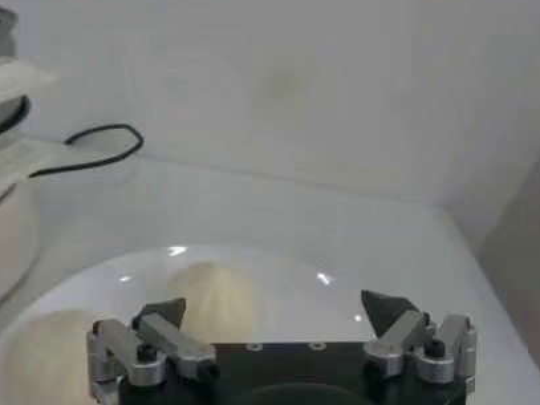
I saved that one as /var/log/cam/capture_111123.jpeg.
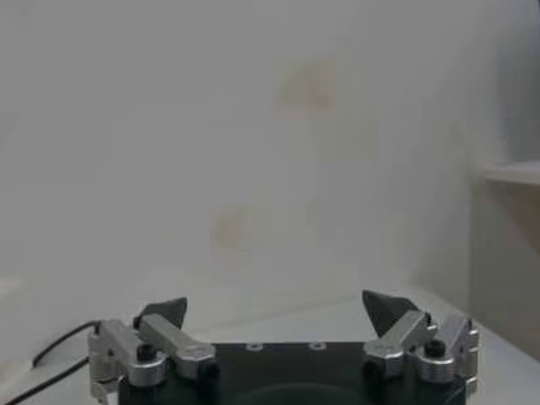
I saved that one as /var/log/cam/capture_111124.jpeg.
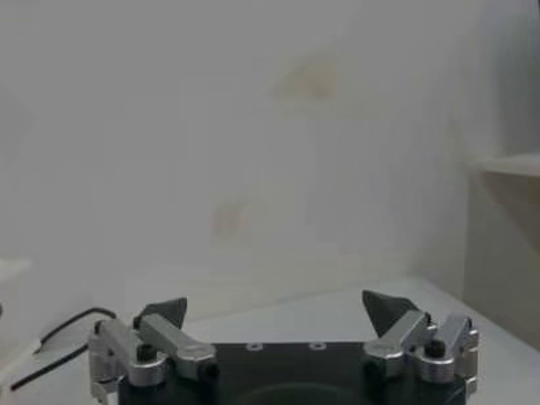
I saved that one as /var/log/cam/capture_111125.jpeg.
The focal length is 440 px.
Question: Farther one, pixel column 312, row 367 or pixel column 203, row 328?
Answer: pixel column 203, row 328

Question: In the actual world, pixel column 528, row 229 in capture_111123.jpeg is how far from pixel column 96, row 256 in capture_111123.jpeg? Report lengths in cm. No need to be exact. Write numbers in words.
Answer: sixty-two centimetres

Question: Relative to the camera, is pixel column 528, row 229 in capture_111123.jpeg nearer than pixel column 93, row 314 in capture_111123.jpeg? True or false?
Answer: false

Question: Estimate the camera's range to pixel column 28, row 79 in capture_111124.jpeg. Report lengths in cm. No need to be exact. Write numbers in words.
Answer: fifty-eight centimetres

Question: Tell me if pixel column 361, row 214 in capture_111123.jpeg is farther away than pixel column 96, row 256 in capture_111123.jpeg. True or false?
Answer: true

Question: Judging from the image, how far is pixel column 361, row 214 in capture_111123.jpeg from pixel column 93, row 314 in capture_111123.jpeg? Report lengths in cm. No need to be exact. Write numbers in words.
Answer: forty-one centimetres

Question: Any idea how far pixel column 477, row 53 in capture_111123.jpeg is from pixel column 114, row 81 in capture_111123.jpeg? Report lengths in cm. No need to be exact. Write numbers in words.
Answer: forty-nine centimetres

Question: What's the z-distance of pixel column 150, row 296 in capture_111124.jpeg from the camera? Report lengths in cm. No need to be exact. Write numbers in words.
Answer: sixty-four centimetres

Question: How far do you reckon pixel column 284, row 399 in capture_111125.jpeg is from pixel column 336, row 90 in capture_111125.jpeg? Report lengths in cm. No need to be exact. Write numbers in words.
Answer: fifty-eight centimetres

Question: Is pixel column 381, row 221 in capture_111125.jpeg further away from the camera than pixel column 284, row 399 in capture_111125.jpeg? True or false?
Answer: true

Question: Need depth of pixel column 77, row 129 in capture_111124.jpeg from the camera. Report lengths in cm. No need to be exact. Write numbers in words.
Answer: sixty centimetres

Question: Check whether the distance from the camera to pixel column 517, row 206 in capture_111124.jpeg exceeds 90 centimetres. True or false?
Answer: false

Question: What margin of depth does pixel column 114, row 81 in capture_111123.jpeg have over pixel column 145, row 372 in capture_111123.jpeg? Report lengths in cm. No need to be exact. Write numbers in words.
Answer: forty-seven centimetres

